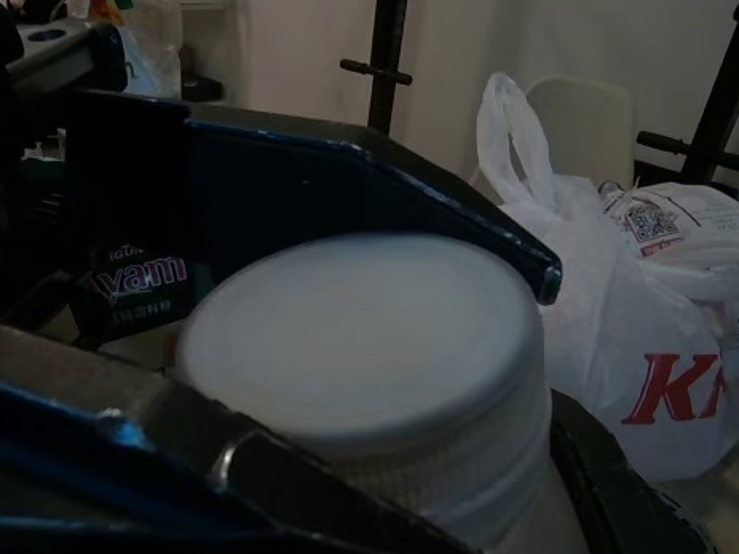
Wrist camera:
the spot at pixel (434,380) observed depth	6.2 cm.
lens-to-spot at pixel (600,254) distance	35.2 cm.
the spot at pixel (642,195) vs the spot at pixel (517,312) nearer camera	The spot at pixel (517,312).
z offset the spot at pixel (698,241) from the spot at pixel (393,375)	30.6 cm.
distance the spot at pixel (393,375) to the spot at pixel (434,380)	0.4 cm.
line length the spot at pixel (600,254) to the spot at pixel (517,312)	30.0 cm.
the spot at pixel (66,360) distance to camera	6.1 cm.
